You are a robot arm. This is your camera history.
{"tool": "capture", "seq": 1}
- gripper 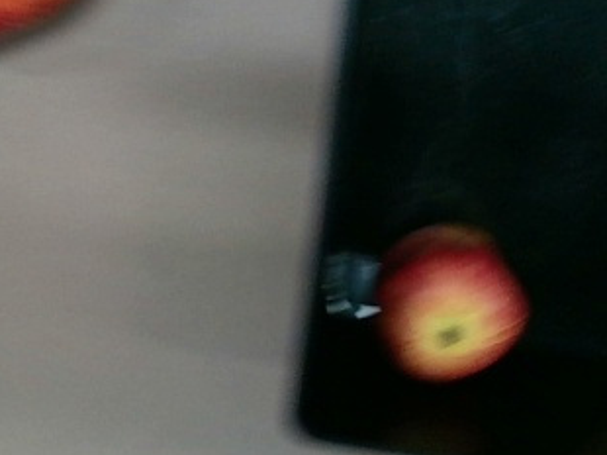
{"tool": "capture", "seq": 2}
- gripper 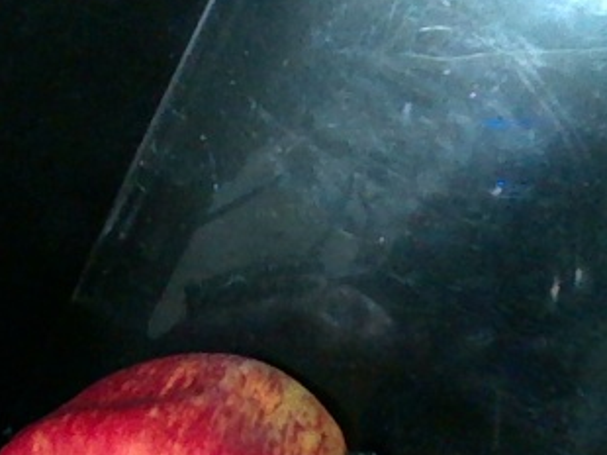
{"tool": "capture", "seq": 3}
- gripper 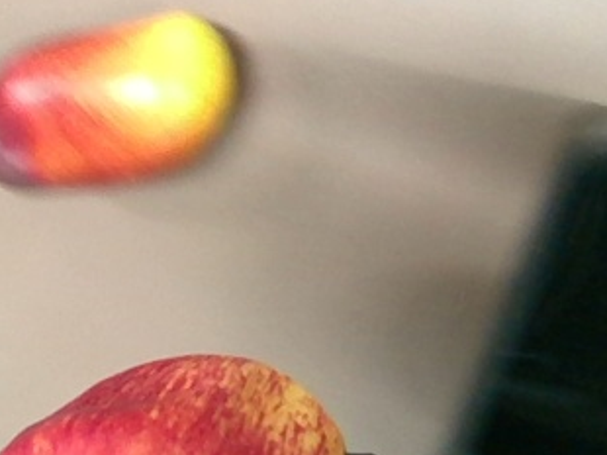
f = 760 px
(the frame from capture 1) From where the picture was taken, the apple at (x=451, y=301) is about 353 mm away.
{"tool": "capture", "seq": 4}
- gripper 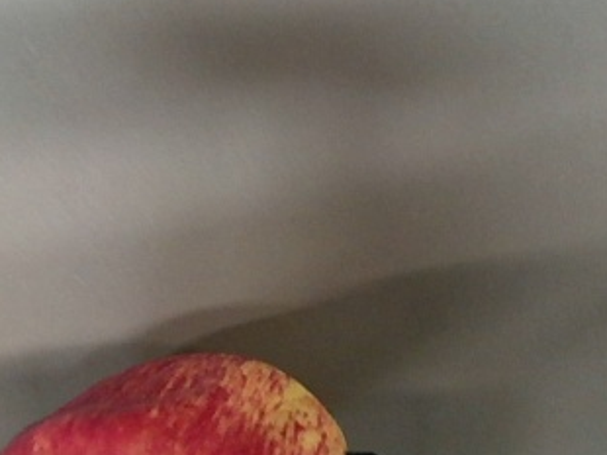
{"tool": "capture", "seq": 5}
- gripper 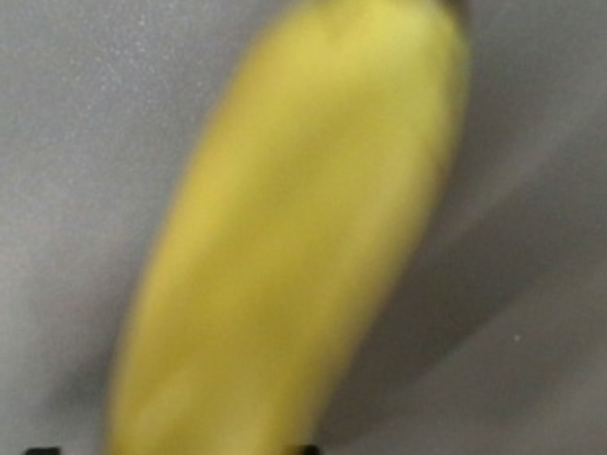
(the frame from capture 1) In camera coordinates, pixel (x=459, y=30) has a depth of 366 mm.
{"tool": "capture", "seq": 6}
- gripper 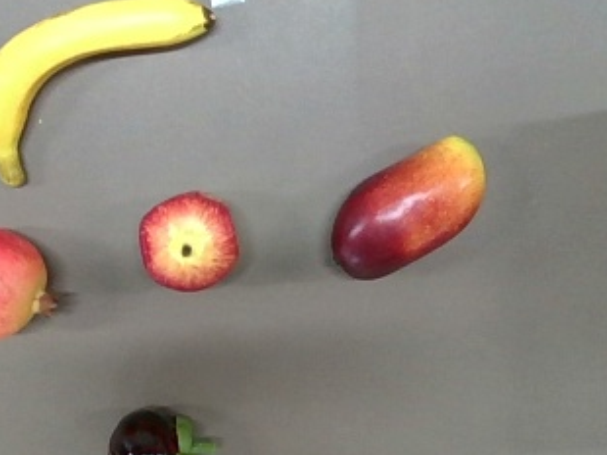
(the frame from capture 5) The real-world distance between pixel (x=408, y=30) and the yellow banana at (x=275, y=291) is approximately 49 mm.
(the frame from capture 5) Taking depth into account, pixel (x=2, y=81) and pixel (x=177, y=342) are 65 mm apart.
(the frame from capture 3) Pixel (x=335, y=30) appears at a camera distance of 299 mm.
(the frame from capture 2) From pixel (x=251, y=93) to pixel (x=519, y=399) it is 81 mm.
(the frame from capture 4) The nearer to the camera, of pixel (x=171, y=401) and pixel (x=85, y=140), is pixel (x=171, y=401).
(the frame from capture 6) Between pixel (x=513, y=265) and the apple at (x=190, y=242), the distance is 245 mm.
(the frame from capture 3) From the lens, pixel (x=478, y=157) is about 303 mm away.
